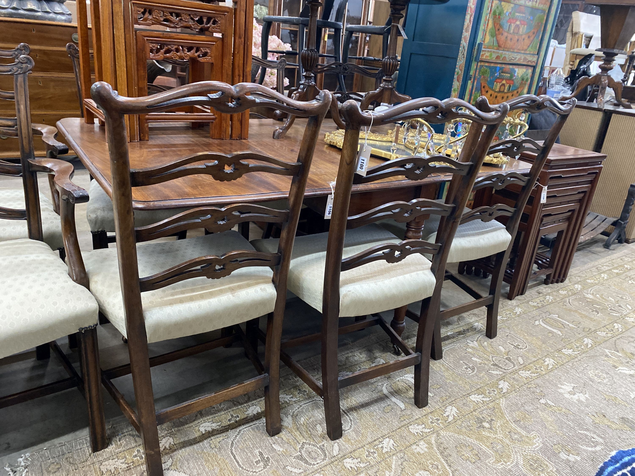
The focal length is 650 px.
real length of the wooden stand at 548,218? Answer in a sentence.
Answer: Measured along its longest side, the wooden stand at 548,218 is about 71 cm.
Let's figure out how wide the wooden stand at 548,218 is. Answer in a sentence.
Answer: From the image, the width of the wooden stand at 548,218 is estimated at 48 cm.
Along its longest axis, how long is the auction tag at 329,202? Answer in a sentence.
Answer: The object referred to as the auction tag at 329,202 is roughly 10 cm long.
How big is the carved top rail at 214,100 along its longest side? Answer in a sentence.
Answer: Physically, the carved top rail at 214,100 is about 51 cm in length.
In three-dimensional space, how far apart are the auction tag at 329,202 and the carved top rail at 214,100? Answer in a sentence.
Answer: The carved top rail at 214,100 lies at a distance from the auction tag at 329,202 of about 50 cm.
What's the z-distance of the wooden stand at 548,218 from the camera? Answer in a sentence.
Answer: The wooden stand at 548,218 has a depth from the camera of 275 cm.
